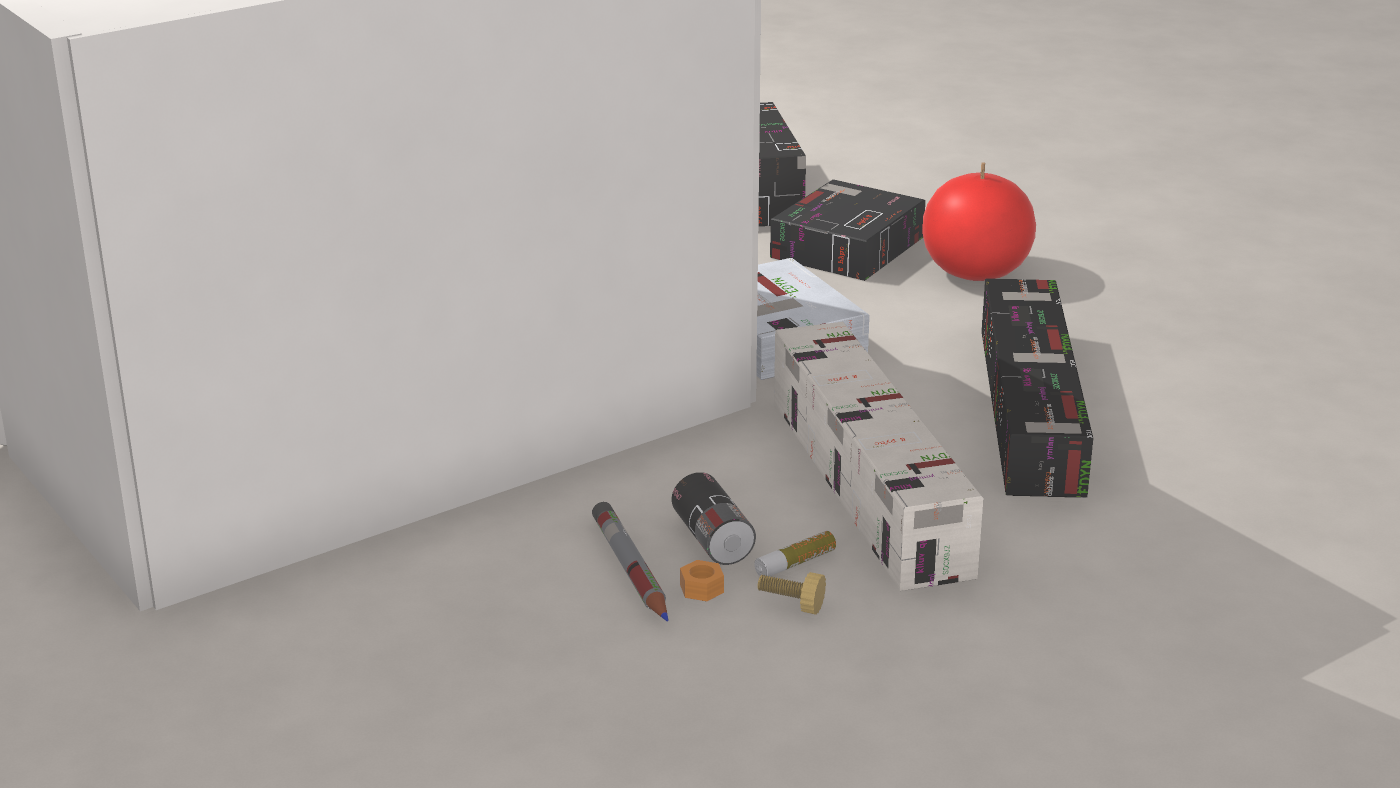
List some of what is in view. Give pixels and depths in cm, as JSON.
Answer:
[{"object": "box", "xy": [1035, 390], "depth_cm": 107.4}, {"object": "pen", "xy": [630, 559], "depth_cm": 97.4}]

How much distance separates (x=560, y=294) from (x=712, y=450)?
0.430 feet

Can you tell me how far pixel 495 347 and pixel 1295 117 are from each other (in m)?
0.816

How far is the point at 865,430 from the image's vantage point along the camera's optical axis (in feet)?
3.323

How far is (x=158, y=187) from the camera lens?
872mm

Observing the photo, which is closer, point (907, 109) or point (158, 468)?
point (158, 468)

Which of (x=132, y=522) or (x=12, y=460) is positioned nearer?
(x=132, y=522)

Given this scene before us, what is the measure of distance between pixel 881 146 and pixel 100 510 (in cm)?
73.5

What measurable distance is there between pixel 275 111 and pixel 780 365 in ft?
1.126

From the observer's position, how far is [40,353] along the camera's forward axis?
0.974m

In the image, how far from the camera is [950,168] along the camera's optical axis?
1.469 meters

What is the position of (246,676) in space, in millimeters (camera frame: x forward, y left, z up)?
(906, 205, -128)

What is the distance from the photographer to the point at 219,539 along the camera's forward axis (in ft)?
3.149

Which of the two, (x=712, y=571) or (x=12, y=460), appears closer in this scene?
(x=712, y=571)

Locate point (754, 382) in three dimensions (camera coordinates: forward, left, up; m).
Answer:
(1.137, -0.031, 0.007)

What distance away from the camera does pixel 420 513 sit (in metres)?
1.026

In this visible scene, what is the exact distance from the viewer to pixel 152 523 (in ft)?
3.066

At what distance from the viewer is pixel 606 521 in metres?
1.006
